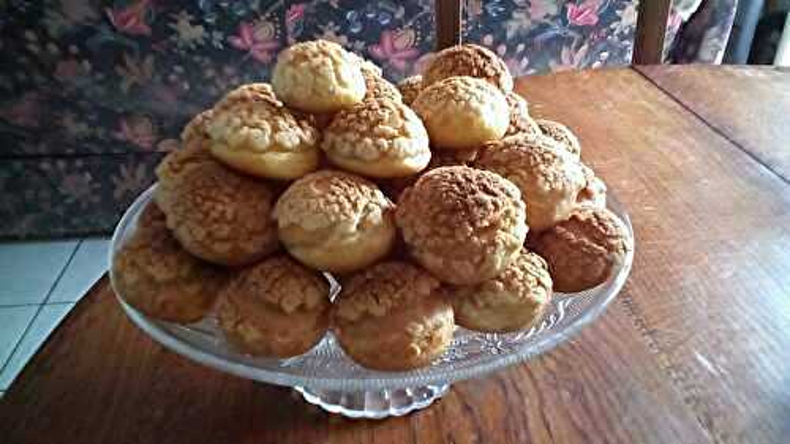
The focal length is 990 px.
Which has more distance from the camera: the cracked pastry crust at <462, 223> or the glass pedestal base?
the glass pedestal base
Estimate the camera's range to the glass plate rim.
0.494 m
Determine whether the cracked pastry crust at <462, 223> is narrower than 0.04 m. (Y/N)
N
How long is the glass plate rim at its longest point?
0.243 m
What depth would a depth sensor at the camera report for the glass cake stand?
0.494 m
